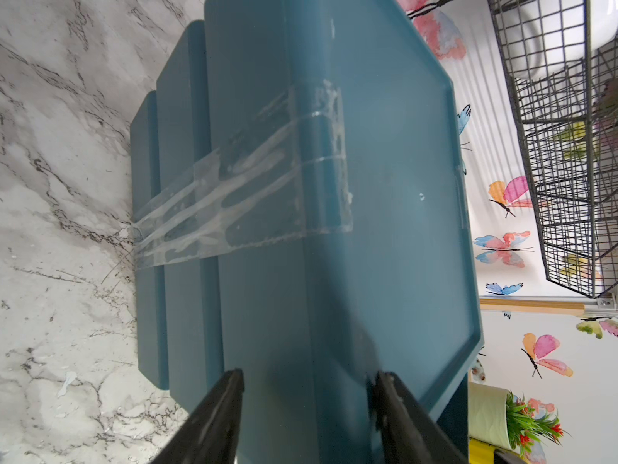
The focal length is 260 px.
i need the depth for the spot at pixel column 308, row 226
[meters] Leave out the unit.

0.080

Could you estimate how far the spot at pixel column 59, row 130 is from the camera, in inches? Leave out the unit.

8.2

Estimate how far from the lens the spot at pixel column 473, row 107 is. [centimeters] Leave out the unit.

43.8

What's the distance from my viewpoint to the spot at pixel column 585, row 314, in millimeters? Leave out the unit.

682

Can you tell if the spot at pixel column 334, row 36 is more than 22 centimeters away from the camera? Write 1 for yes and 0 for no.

0

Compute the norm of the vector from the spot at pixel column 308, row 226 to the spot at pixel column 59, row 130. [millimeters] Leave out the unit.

248

